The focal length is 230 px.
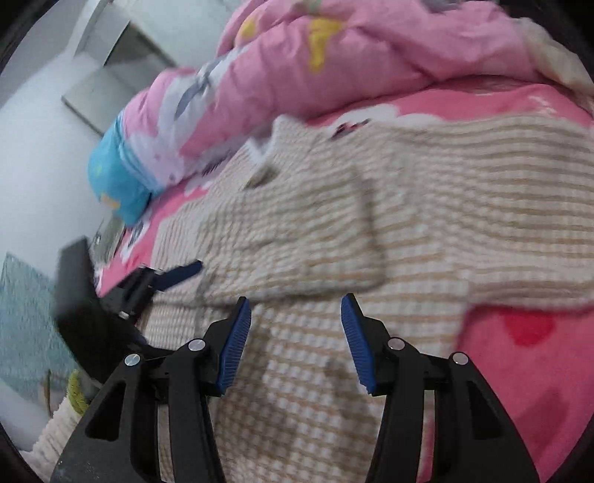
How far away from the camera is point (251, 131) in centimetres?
38.4

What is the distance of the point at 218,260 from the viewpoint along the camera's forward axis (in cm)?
22.5

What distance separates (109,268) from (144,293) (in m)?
0.913

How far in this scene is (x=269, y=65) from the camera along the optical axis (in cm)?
29.3

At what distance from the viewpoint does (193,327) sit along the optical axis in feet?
0.665

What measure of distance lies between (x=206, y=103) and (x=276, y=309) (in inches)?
15.29

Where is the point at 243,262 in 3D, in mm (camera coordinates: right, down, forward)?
(-48, 16, 208)

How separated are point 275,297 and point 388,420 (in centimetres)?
12.7

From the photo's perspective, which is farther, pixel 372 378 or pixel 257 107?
pixel 257 107

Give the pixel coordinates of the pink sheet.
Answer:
(527,334)

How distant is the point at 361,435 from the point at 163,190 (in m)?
0.704

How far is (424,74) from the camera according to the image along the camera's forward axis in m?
0.237

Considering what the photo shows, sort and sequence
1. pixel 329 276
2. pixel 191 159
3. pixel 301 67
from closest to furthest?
pixel 329 276 → pixel 301 67 → pixel 191 159

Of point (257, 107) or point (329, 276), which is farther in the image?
point (257, 107)

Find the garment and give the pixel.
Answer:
(371, 230)

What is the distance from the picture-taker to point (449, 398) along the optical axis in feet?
0.157

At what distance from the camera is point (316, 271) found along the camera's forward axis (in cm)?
15.3

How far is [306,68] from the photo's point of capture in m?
0.277

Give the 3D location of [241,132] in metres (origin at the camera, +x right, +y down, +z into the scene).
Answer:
(-0.101, -0.214, 0.385)
